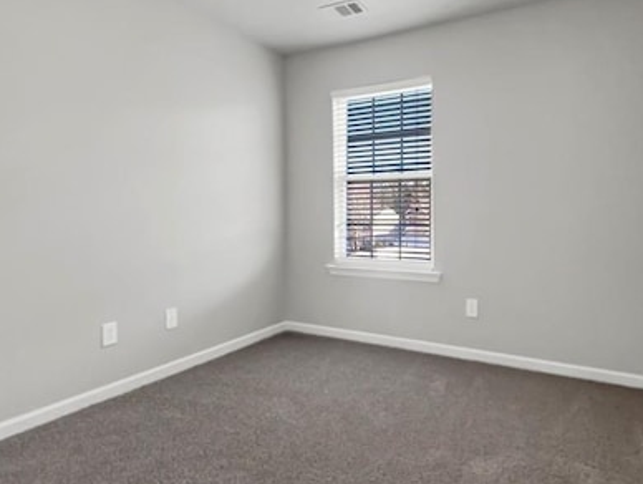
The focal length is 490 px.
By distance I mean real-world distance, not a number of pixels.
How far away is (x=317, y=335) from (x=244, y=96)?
2019 millimetres

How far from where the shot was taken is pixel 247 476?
84.4 inches

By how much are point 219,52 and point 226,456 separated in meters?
2.67

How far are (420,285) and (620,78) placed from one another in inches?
75.7

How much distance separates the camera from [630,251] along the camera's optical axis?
2.83 m

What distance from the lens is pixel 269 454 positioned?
2.32 metres

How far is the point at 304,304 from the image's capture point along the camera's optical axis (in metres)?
4.31

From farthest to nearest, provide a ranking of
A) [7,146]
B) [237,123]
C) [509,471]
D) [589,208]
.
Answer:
[237,123] → [589,208] → [7,146] → [509,471]

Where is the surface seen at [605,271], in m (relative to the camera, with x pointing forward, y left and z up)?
(2.92, -1.76, -0.18)

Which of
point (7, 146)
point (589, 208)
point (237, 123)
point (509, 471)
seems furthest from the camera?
point (237, 123)

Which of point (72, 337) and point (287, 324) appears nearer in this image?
point (72, 337)

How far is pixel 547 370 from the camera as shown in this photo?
3.17m

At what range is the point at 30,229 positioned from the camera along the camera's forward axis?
261 cm

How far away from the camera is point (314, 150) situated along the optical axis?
415cm

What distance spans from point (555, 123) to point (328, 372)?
2.19m

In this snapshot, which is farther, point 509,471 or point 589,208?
point 589,208

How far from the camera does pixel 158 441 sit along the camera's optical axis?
250cm

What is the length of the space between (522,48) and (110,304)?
303 cm

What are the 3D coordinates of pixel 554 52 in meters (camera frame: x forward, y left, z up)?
(2.97, -1.51, 1.23)

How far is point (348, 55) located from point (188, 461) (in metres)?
3.04

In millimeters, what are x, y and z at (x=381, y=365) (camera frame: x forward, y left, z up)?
(3424, -425, -827)

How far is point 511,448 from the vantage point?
2249mm
